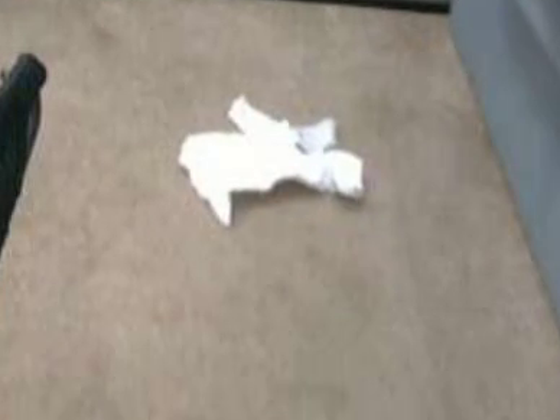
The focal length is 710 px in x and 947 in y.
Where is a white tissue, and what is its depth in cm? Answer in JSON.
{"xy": [272, 152], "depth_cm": 80.2}
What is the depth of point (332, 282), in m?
0.694
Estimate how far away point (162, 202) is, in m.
0.754
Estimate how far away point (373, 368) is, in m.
0.625
